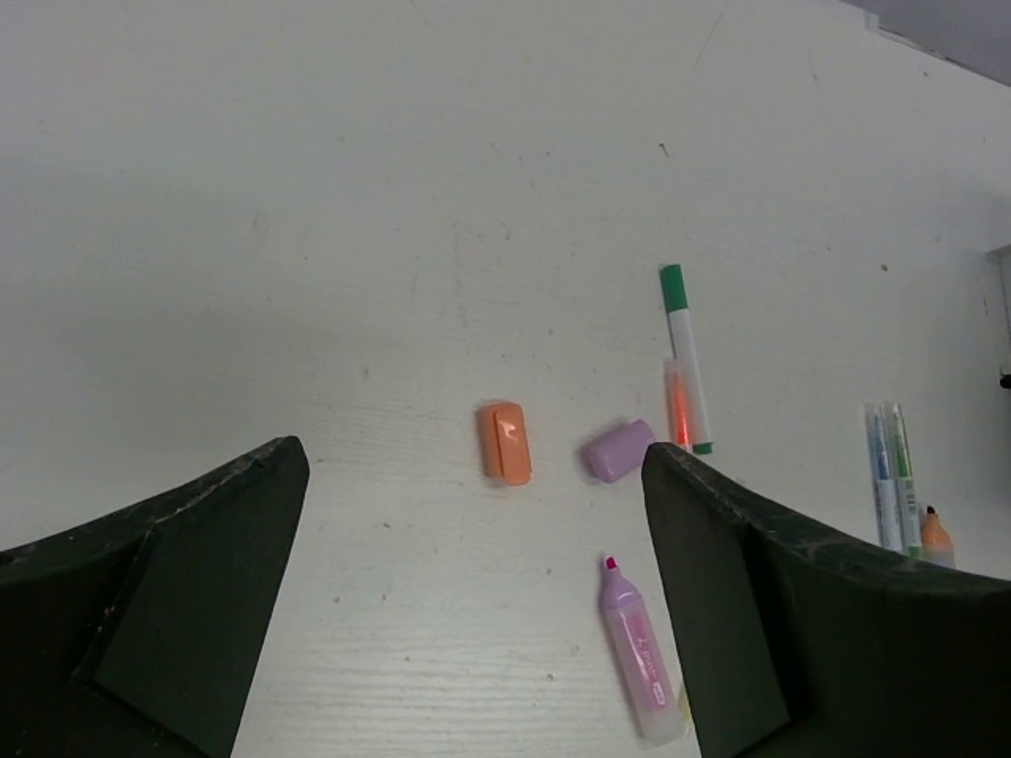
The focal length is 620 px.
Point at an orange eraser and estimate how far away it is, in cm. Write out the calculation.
Position in the image: (506, 441)
Edge pixels: (497, 401), (510, 485)
Span in pixels = sqrt((510 - 497)**2 + (485 - 401)**2) = 85 px
Actual span ~ 4.6 cm
Depth = focal length * actual span / span in pixels = 620 * 4.6 / 85 = 33.6 cm
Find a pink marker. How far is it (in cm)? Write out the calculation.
Position in the image: (640, 648)
Edge pixels: (615, 657), (658, 642)
Span in pixels = sqrt((658 - 615)**2 + (657 - 642)**2) = 46 px
Actual span ~ 2.6 cm
Depth = focal length * actual span / span in pixels = 620 * 2.6 / 46 = 35.0 cm
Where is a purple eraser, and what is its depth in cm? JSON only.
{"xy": [616, 452], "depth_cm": 35.3}
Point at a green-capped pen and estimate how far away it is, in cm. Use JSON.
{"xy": [684, 354], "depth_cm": 39.5}
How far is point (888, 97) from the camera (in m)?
0.516
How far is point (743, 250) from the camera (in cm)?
43.3
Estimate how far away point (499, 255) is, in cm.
37.0
